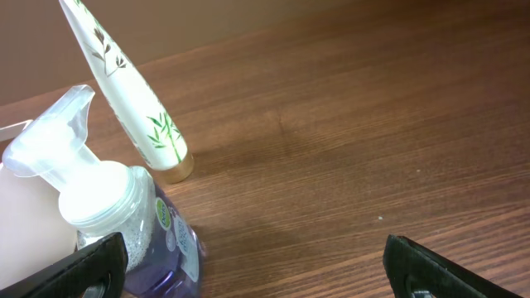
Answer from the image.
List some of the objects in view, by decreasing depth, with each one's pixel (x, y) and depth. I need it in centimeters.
1. white container: [34, 234], 24.1 cm
2. white container: [141, 113], 23.9 cm
3. purple bottle: [166, 255], 17.2 cm

